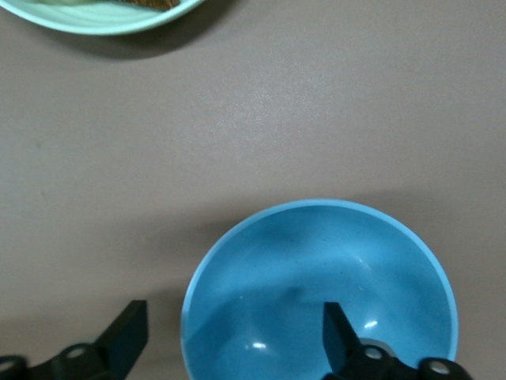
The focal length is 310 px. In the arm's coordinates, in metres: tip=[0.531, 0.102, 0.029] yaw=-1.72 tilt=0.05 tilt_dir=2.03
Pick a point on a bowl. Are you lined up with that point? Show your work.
Bowl: pixel (332, 260)
Going straight down, the gripper lands at: (239, 292)
Offset right in the image: about 0.056 m
Offset up in the image: about 0.017 m
Image right, in the arm's axes = (cos(yaw), sin(yaw)) = (cos(-1.72), sin(-1.72)) = (-0.149, -0.989)
Image up, in the arm's axes = (-sin(yaw), cos(yaw)) = (0.989, -0.149)
Move = offset right * image right + offset up * image up = 0.056 * (-0.149, -0.989) + 0.017 * (0.989, -0.149) = (0.008, -0.058) m
Goal = tip + move = (0.531, 0.102) + (0.008, -0.058) = (0.539, 0.044) m
Distance to move = sqrt(0.008^2 + (-0.058)^2) = 0.059 m
Lined up (within 0.02 m)? 0.059 >= 0.02, so no
